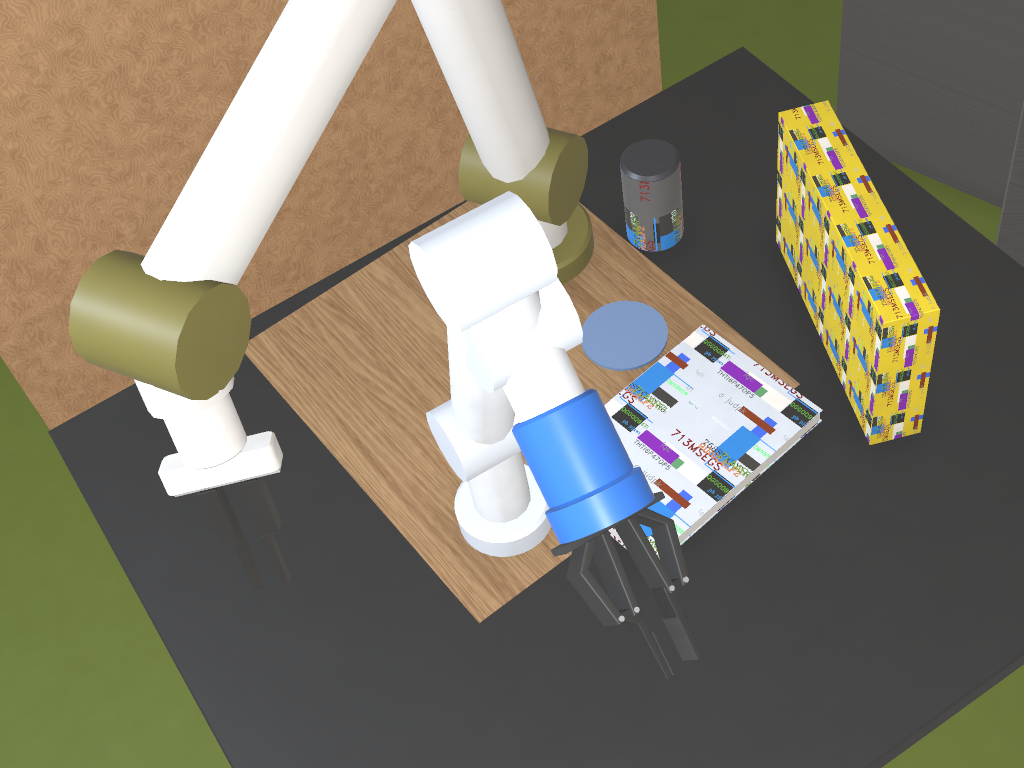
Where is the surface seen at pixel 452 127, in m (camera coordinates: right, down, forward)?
(-0.081, -0.350, 1.955)

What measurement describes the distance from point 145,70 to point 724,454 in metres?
0.784

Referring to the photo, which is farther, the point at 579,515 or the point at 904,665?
the point at 904,665

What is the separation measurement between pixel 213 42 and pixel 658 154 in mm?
531

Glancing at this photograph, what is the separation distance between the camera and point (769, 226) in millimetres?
1657

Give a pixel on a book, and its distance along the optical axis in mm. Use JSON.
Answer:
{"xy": [706, 427], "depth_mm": 1476}

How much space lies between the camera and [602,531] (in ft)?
3.636

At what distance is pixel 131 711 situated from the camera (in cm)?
225.7

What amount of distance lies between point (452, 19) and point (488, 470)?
0.415 meters

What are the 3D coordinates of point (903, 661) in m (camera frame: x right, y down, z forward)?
(0.359, 0.254, 1.315)

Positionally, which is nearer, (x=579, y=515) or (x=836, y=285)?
(x=579, y=515)

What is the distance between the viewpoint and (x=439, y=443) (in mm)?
1354

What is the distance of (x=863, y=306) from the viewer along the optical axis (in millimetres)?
1356

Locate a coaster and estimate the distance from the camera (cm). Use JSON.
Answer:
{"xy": [624, 335], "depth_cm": 158.3}

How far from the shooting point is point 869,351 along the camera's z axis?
1.374 m

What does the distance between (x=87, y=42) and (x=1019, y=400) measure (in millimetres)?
1063

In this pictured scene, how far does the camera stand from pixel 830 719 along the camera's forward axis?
1.291m

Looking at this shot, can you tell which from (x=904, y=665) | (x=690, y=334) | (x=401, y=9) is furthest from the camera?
(x=401, y=9)

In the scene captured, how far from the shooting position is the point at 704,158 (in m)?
1.738
